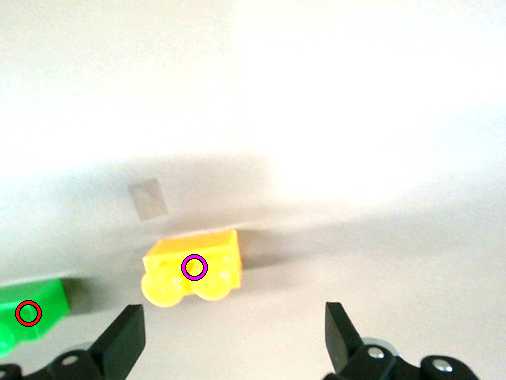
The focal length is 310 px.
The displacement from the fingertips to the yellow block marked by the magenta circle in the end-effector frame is 3.1 centimetres left, 0.9 centimetres up and 4.3 centimetres forward.
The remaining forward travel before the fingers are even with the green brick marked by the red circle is 5.0 centimetres.
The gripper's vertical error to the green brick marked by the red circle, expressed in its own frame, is 2.8 centimetres down.
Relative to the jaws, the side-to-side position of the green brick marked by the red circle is 15.2 centimetres left.
